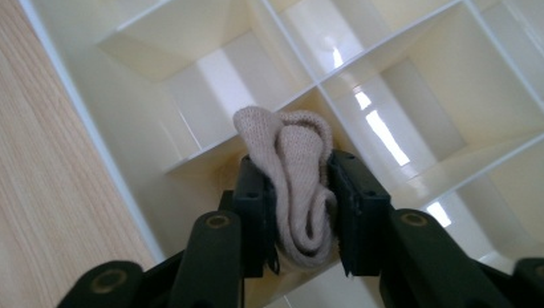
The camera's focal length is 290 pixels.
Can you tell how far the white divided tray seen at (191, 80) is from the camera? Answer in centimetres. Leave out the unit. 15.7
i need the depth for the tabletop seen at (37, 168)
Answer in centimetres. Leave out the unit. 15.8
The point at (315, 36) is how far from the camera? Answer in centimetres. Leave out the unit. 15.7
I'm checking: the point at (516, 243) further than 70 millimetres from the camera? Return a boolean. true
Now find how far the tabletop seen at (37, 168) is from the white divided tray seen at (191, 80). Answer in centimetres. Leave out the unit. 9.8
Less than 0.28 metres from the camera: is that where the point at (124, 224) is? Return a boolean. true
